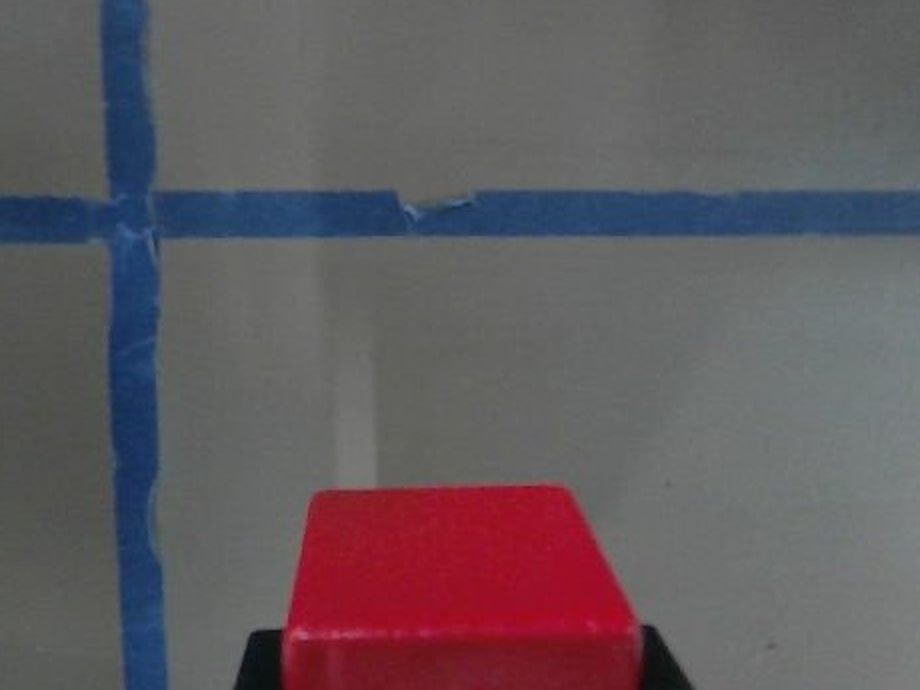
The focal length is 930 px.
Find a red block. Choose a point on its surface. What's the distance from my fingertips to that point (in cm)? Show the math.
Where the fingertips would meet: pixel (449, 678), depth ≈ 16.0 cm
Red block: pixel (463, 651), depth ≈ 13.7 cm
Ahead = object depth − fingertip depth = 13.7 − 16.0 = -2.3 cm
Right of the fingertips ≈ 0.0 cm
Down from the fingertips ≈ -1.2 cm
Total distance = √(ahead² + right² + down²) = √((-2.3)² + 0.0² + (-1.2)²) = 2.6 cm
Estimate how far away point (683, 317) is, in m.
0.207
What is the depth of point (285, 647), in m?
0.137
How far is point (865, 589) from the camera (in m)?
0.231
